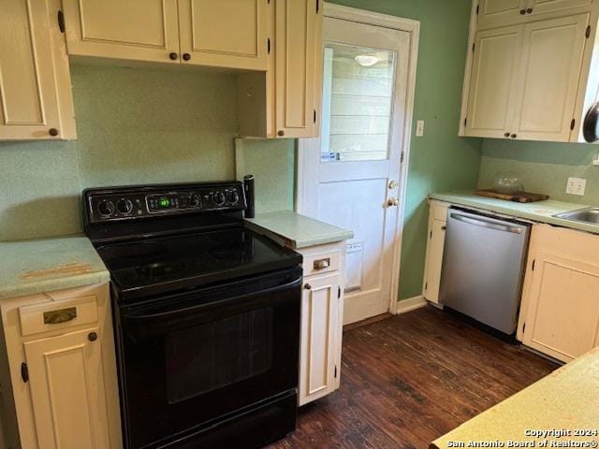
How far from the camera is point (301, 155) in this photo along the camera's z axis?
8.29 feet

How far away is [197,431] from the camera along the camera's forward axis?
1.74m

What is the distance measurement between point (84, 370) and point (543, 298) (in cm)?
247

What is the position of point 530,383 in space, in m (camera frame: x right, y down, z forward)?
(1.28, 0.88, 2.46)

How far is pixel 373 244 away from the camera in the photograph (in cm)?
306

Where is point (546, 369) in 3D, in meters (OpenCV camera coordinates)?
(1.45, 0.86, 2.60)

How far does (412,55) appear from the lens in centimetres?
287

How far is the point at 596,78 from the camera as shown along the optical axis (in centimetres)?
255

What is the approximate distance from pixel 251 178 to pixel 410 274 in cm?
162

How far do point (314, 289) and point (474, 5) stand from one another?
2.38 metres

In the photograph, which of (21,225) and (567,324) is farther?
(567,324)

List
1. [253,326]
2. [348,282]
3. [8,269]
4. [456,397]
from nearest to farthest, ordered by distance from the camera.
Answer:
[8,269] < [253,326] < [456,397] < [348,282]

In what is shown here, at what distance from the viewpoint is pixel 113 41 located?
160 centimetres

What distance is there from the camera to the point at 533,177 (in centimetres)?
316

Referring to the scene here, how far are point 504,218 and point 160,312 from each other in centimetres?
217

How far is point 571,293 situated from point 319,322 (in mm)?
1512

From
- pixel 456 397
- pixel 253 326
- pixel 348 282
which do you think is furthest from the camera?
pixel 348 282

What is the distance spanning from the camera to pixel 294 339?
192 cm

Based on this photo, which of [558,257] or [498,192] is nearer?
[558,257]

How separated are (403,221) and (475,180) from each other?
808 mm

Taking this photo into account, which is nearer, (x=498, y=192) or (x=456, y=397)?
(x=456, y=397)

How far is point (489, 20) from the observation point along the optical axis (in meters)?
2.98

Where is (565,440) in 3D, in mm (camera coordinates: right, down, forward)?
(477, 387, 790)
